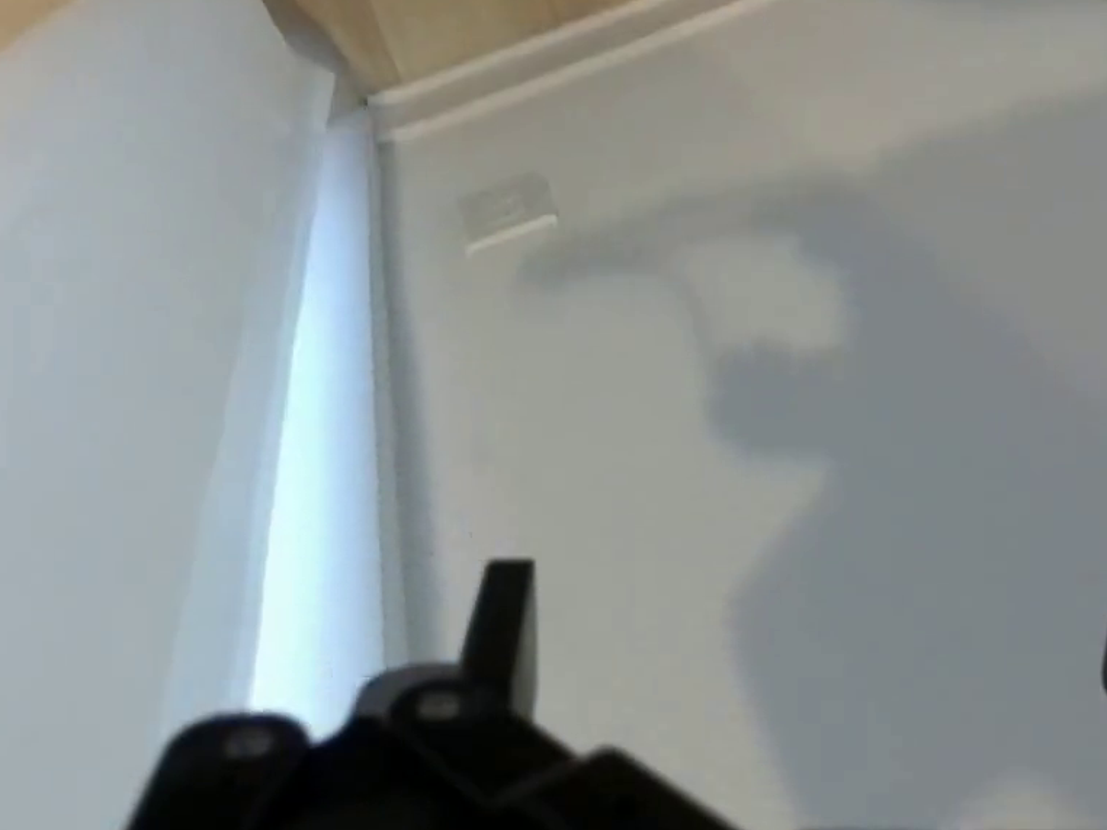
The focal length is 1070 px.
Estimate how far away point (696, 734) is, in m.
0.35
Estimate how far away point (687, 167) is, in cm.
72.8
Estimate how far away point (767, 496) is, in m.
0.43
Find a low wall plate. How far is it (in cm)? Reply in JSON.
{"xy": [507, 212], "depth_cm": 76.0}
